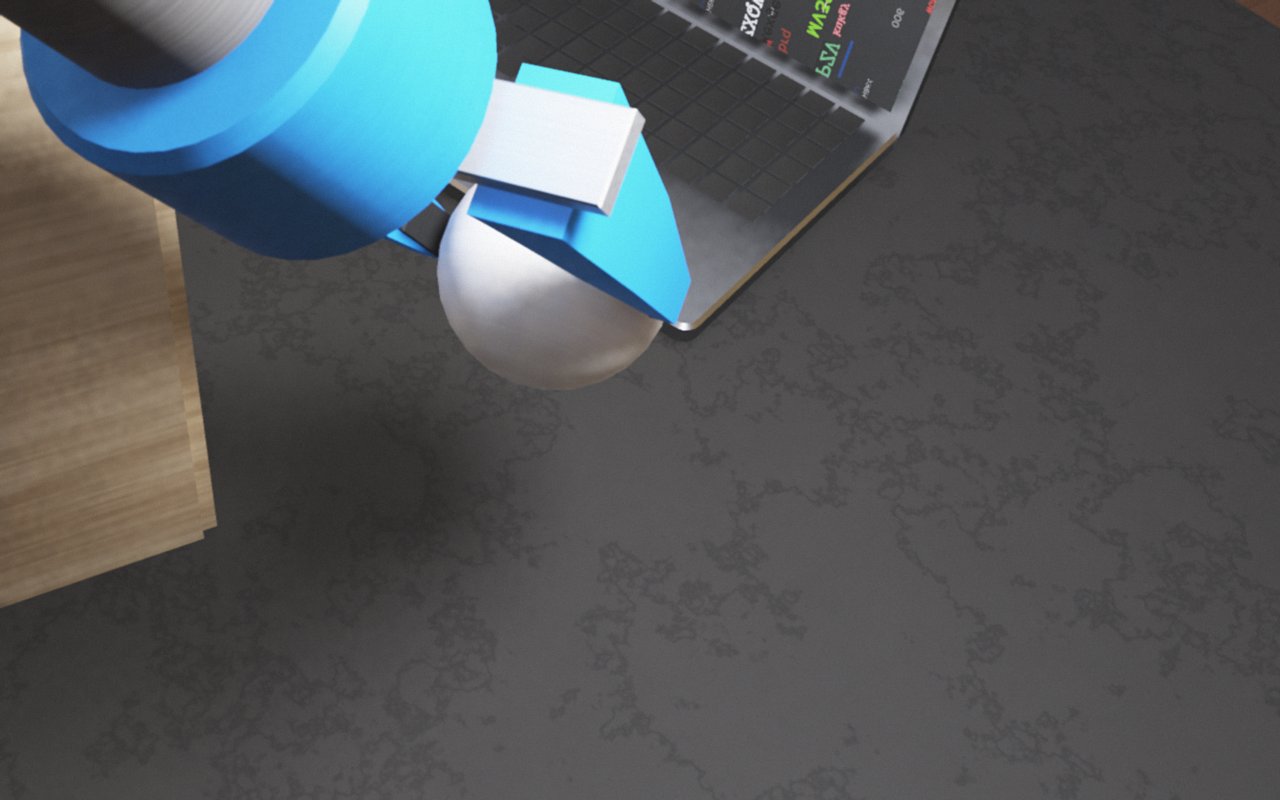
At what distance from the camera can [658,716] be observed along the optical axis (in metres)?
0.527

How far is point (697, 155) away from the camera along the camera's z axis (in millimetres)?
717

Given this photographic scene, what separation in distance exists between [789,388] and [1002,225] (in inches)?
6.92

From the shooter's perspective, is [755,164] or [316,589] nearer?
[316,589]

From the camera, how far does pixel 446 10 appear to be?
0.259m

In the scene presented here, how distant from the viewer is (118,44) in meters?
0.224

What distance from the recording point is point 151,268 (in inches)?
17.06

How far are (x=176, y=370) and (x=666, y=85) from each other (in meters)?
0.362

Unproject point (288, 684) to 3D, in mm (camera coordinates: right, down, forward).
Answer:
(-127, 103, 513)

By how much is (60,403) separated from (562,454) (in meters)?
0.211

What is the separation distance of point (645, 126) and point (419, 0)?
0.483 m

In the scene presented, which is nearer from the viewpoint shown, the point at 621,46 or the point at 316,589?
the point at 316,589

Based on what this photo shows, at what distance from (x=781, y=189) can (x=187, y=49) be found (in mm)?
503

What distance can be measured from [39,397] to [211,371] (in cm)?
15.1

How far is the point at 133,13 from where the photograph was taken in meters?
0.218

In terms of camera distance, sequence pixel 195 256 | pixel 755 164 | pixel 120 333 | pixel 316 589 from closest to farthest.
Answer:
1. pixel 120 333
2. pixel 316 589
3. pixel 195 256
4. pixel 755 164

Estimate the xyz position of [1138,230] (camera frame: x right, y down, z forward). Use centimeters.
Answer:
(26.3, -9.0, 75.2)

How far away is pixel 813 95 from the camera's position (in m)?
0.763

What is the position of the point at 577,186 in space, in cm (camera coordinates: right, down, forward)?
(-1.2, -4.1, 27.0)

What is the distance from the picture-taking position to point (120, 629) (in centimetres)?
51.7

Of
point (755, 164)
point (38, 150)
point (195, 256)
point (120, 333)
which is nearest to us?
point (38, 150)

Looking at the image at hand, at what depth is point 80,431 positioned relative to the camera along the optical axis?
18.49 inches

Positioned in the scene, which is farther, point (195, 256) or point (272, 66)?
point (195, 256)
